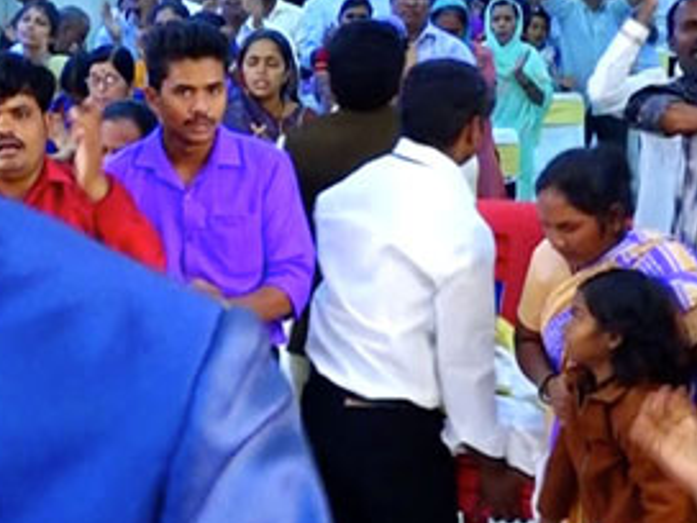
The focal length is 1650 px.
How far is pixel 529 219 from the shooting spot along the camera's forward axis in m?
4.07

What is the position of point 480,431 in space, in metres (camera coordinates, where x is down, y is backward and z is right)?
(0.32, -3.12, 0.25)

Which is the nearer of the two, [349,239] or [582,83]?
[349,239]

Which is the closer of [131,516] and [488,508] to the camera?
[131,516]

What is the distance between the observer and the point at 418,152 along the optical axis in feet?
10.4

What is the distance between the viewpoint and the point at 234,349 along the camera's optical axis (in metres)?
0.77

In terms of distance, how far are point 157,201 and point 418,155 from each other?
0.60 m

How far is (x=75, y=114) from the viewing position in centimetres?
332

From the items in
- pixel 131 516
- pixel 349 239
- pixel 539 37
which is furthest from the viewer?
pixel 539 37

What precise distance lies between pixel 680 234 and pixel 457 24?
3.77m

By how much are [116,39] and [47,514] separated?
8035mm

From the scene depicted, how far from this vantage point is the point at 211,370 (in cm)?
76

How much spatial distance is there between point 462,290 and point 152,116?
1537 millimetres

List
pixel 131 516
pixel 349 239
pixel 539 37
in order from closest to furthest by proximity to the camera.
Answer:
pixel 131 516 → pixel 349 239 → pixel 539 37

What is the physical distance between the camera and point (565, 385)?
272 centimetres

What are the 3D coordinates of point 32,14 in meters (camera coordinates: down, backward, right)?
(-1.09, -7.34, -1.40)

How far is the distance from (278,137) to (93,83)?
26.3 inches

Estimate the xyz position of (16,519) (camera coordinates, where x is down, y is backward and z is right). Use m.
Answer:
(0.11, -0.73, -0.15)

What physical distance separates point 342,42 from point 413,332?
91 centimetres

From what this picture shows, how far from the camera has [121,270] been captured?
0.79 metres

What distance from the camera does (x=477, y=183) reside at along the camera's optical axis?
491 cm

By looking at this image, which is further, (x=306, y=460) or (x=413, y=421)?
(x=413, y=421)

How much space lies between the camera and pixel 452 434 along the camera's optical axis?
3.15 meters
